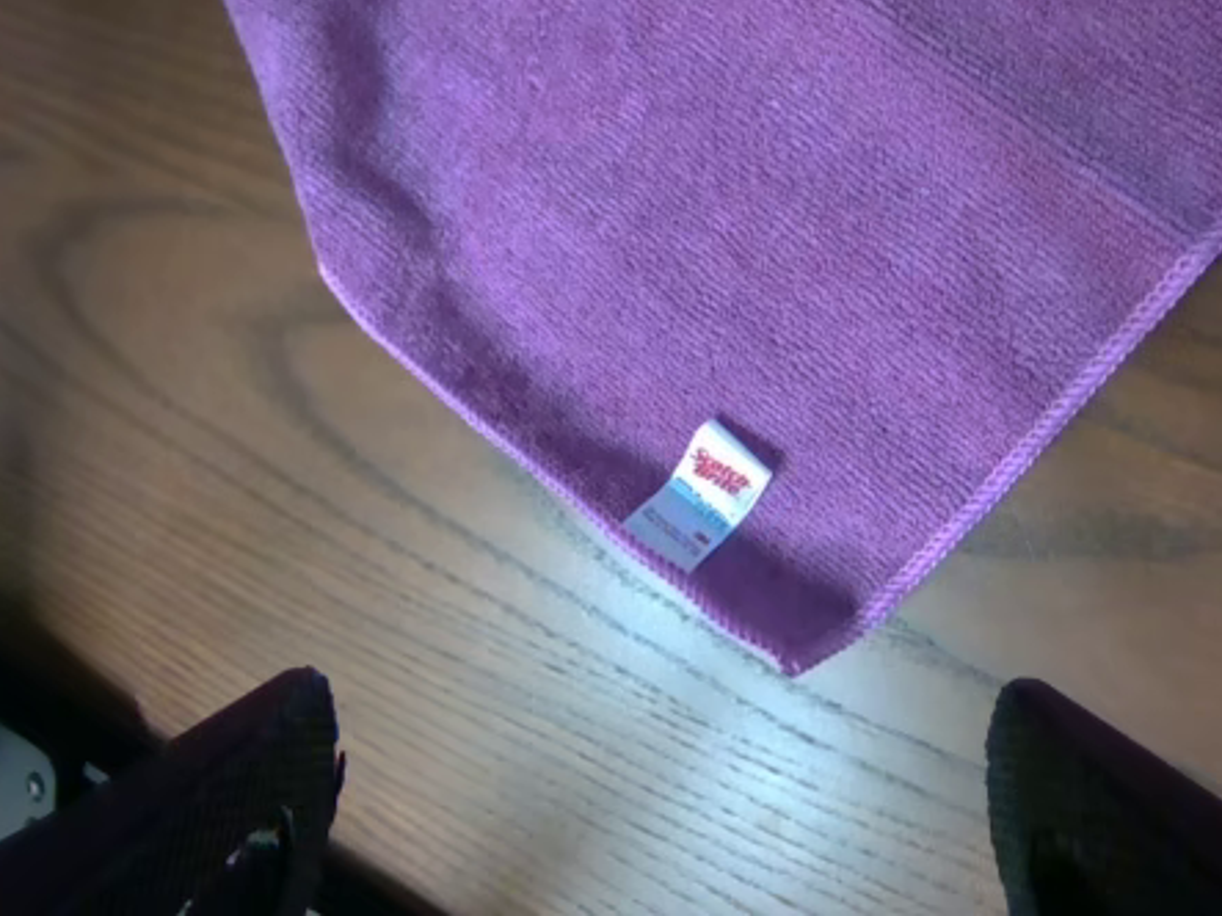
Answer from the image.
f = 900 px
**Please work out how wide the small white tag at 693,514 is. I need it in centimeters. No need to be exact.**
2 cm

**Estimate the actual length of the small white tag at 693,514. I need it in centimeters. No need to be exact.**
3 cm

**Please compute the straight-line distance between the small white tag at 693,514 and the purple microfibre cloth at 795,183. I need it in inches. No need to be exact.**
3 in

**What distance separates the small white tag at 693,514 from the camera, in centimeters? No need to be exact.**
22 cm

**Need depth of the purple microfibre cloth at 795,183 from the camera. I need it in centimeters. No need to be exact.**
20 cm

